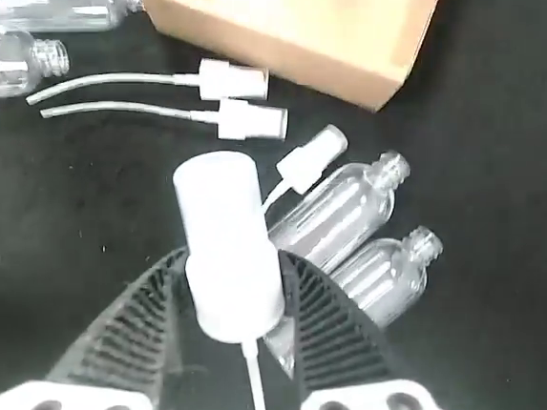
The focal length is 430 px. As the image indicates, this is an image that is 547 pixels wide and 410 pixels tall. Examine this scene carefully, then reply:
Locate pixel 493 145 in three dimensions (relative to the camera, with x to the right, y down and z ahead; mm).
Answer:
(139, -38, 279)

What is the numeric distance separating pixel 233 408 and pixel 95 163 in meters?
0.175

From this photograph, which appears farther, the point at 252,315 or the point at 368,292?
the point at 368,292

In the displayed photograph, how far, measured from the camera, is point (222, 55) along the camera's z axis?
0.917 feet

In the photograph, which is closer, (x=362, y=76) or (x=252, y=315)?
(x=252, y=315)

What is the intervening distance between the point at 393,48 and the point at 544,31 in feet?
0.327

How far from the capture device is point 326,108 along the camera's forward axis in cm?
27.8

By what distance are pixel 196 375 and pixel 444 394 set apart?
0.495 feet

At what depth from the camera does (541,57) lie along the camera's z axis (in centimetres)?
28.4

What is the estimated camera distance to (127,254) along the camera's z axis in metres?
0.268

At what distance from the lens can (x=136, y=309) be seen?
0.102m

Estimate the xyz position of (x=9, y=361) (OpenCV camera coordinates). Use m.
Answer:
(-0.162, 0.097, 0.262)

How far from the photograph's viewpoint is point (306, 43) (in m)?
0.228

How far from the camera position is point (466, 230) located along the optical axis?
0.900ft

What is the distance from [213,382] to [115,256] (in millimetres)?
98

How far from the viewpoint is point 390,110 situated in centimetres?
27.9

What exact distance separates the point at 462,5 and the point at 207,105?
0.178 m

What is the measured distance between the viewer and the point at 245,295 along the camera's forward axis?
0.387 feet

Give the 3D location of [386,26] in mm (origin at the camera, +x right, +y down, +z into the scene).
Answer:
(73, -116, 282)

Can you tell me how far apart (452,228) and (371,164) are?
69 millimetres

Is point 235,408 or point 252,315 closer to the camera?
point 252,315
